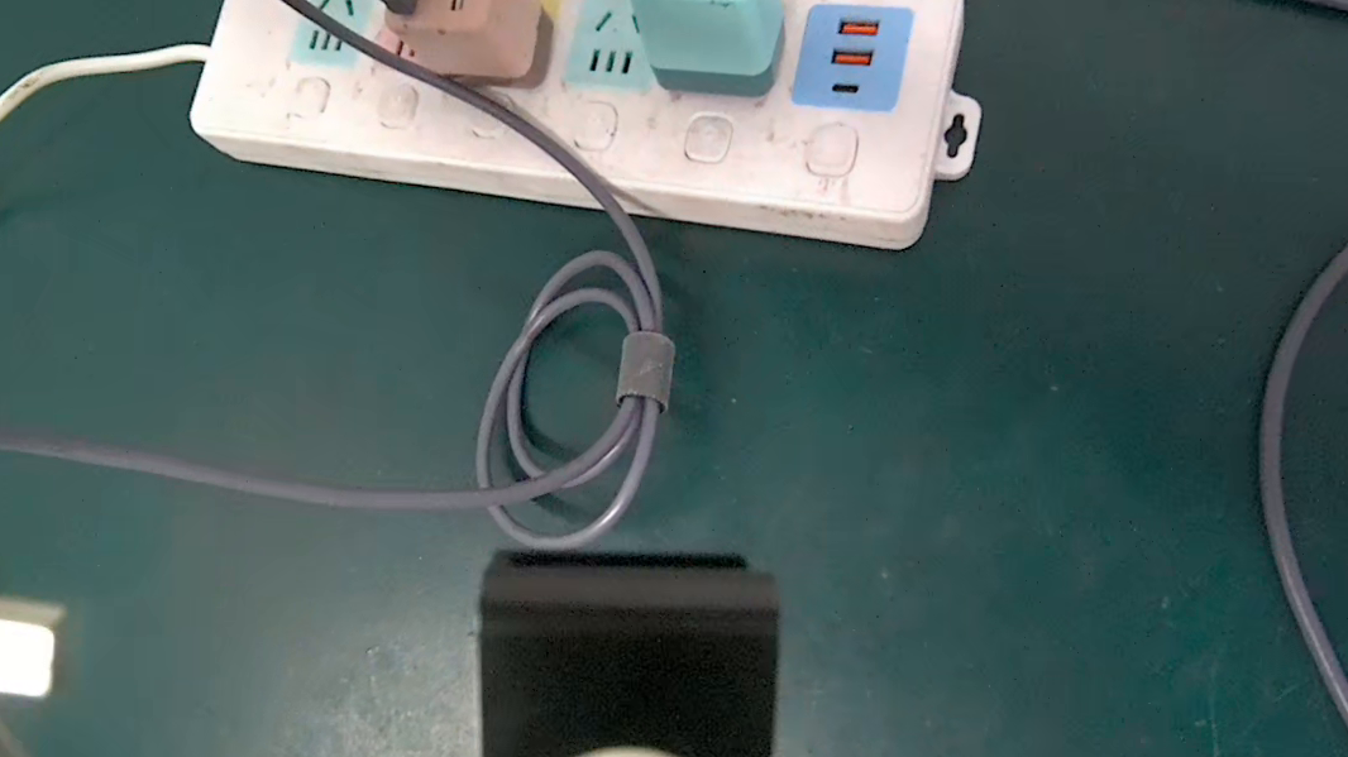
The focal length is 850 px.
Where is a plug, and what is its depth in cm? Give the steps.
Location: (710, 22)
Edge pixels: (632, 5), (781, 12)
Size in the image = sqrt((781 - 632)^2 + (12 - 5)^2) = 149 px
Actual size ≈ 4.6 cm
Depth = focal length * actual size / size in the image = 850 * 4.6 / 149 = 26.2 cm
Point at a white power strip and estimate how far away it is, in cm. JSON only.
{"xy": [820, 158], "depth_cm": 28.0}
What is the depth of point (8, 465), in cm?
40.1
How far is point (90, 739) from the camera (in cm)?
35.6
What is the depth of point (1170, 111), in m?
0.28
